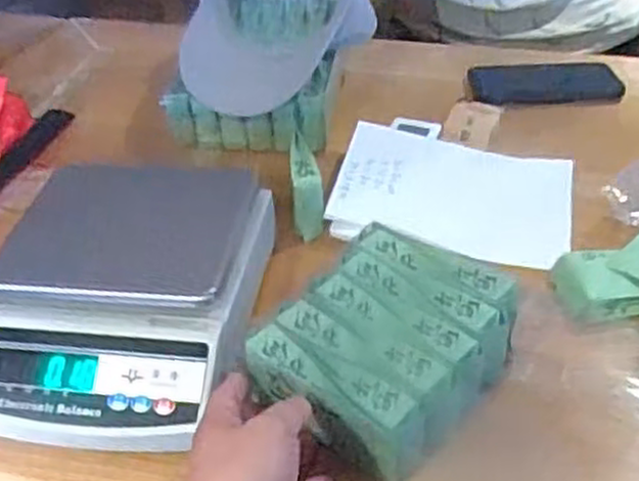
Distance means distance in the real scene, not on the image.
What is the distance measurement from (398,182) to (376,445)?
30.6cm

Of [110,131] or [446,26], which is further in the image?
[446,26]

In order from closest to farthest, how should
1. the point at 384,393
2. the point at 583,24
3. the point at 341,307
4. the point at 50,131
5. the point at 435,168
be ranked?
the point at 384,393
the point at 341,307
the point at 435,168
the point at 50,131
the point at 583,24

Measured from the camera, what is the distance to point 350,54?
95.2cm

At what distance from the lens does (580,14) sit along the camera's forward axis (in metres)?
1.416

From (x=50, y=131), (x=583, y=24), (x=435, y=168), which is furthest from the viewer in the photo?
(x=583, y=24)

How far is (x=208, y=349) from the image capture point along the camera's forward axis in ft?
1.780

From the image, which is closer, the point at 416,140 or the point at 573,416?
the point at 573,416

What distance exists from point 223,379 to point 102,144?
40.3 cm

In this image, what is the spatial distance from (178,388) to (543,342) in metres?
0.275

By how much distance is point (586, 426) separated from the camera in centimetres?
54.5

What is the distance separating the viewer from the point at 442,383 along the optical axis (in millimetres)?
508

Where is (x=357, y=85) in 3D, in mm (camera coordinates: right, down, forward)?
(44, -180, 918)

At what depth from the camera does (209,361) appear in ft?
1.765

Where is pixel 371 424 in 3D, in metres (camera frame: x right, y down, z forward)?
(0.032, 0.114, 0.491)

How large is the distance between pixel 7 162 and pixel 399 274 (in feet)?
1.442

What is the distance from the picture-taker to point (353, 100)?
0.892 metres

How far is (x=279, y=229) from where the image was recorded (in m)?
0.709

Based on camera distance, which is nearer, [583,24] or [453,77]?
[453,77]

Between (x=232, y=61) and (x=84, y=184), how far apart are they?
24.1cm

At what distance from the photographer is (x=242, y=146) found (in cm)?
82.2

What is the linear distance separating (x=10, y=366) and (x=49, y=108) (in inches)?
16.86

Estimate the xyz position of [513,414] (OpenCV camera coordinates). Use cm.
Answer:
(13.5, 12.1, 54.8)
